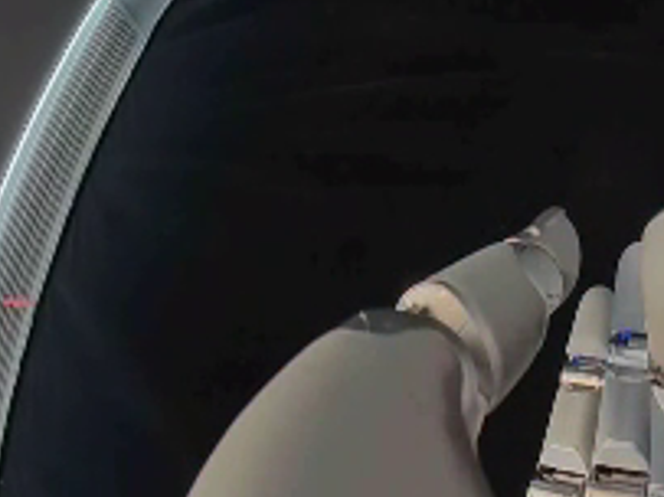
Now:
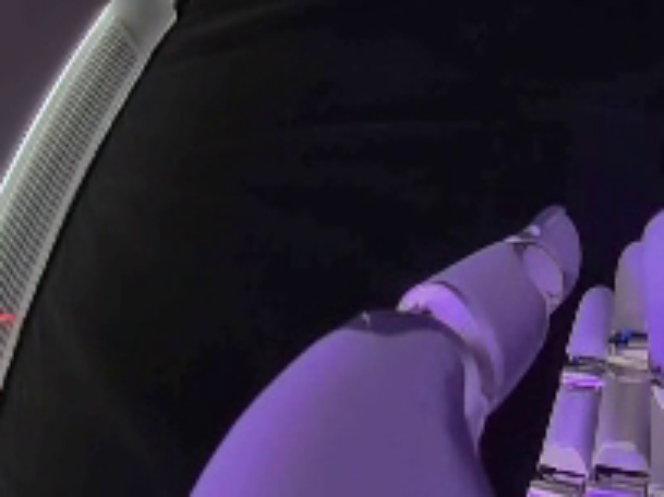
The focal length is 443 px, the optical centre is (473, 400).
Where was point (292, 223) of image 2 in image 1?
[305, 186]
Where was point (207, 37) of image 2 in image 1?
[210, 8]
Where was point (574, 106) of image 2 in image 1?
[585, 56]
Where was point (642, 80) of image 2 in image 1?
[653, 28]
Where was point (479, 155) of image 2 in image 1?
[491, 108]
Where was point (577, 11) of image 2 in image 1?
out of view
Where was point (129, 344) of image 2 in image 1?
[144, 319]
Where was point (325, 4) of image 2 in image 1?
out of view
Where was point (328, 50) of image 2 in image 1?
[333, 13]
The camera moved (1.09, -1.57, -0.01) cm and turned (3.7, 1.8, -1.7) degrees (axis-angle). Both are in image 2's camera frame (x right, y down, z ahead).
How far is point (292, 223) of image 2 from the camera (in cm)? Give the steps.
In image 1: (305, 186)
Lens distortion: too large to triangulate
Estimated depth ≈ 82.3 cm
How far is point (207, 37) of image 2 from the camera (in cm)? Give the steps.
In image 1: (210, 8)
Lens distortion: too large to triangulate
Estimated depth ≈ 111.3 cm
